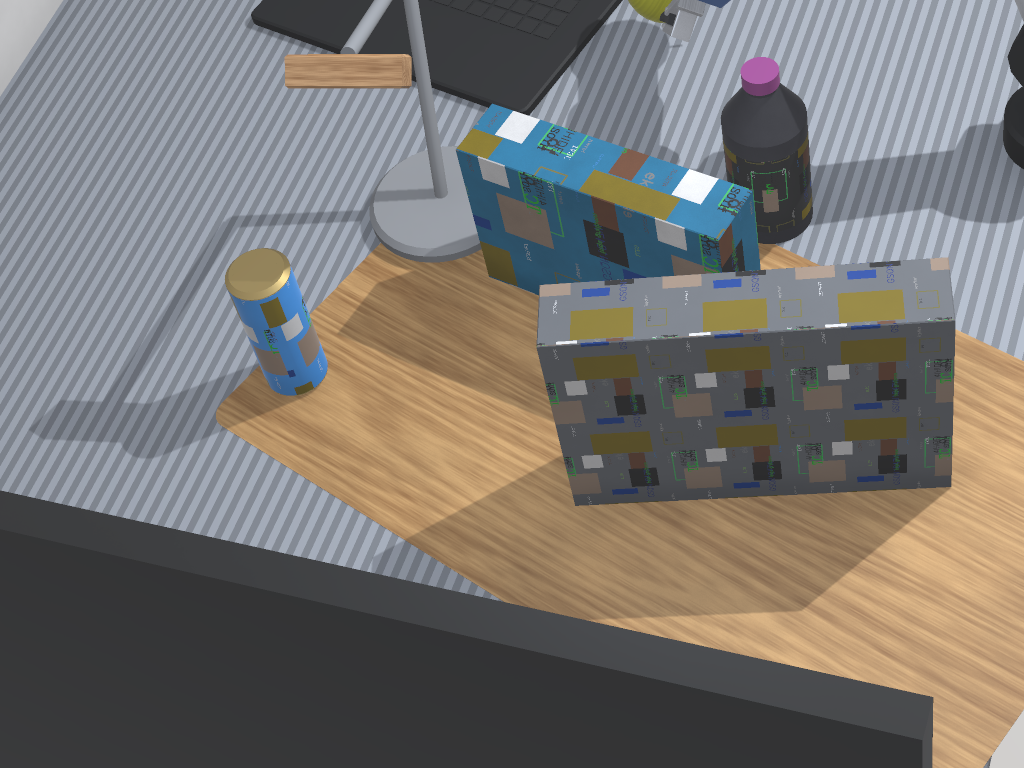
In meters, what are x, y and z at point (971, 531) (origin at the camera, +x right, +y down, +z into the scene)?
(0.339, 0.109, 1.466)

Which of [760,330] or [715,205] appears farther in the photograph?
[715,205]

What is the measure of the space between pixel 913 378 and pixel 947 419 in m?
0.057

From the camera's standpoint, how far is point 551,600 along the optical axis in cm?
148.8

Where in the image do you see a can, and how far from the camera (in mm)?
(276, 321), 1567 mm

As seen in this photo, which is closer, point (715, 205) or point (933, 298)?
point (933, 298)

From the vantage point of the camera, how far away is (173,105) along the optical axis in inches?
74.23

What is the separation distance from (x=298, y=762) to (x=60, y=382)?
0.730m

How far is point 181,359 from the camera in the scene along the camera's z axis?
5.550 ft

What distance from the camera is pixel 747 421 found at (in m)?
1.436

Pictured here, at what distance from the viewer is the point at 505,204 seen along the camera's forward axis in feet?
5.212

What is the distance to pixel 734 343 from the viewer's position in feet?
4.477

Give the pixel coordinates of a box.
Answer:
(752,381)

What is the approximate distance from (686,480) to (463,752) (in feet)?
1.860

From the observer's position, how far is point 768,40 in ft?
5.937

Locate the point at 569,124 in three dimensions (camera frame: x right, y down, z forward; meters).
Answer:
(0.052, -0.233, 1.786)

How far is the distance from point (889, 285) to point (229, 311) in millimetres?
616

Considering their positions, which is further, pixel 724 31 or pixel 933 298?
pixel 724 31

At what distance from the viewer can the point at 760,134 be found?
5.144 ft
